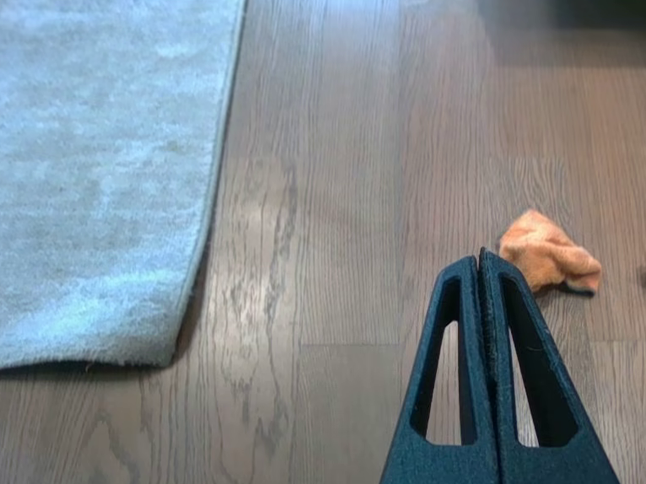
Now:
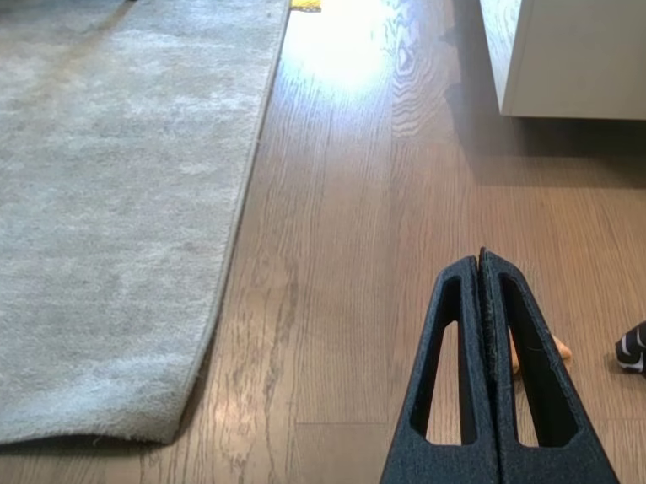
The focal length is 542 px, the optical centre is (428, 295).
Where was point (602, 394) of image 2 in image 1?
[632, 311]
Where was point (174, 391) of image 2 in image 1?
[166, 312]
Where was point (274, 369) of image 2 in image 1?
[274, 286]
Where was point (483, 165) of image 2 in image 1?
[507, 41]
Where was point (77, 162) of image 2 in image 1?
[38, 44]
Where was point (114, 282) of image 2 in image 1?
[93, 188]
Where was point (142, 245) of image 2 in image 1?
[121, 145]
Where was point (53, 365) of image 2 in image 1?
[37, 284]
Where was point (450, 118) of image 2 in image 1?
out of view
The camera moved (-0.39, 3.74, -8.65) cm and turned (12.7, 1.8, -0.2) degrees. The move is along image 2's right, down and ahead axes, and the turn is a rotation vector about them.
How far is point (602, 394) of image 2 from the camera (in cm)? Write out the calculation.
Same point in image 1: (632, 311)
Lens distortion: small
Corrected for the turn = (632, 311) rotated by (-12.7, -1.8, 0.2) degrees = (619, 434)
Disparity in y = 434 - 394 = 40 px
Pixels from centre = 434 - 295 = 139 px
Depth = (focal length · move down - pixels from centre · move ahead) / disparity = (542 · 3.74 - 139 · (-8.65)) / 40 = (2027.08 - (-1202.35)) / 40 = 3229.43 / 40 = 80.7 cm
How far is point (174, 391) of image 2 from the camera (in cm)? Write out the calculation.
Same point in image 1: (166, 312)
Lens distortion: small
Corrected for the turn = (166, 312) rotated by (-12.7, -1.8, 0.2) degrees = (135, 435)
Disparity in y = 435 - 391 = 44 px
Pixels from centre = 435 - 295 = 140 px
Depth = (focal length · move down - pixels from centre · move ahead) / disparity = (542 · 3.74 - 140 · (-8.65)) / 44 = (2027.08 - (-1211)) / 44 = 3238.08 / 44 = 73.6 cm
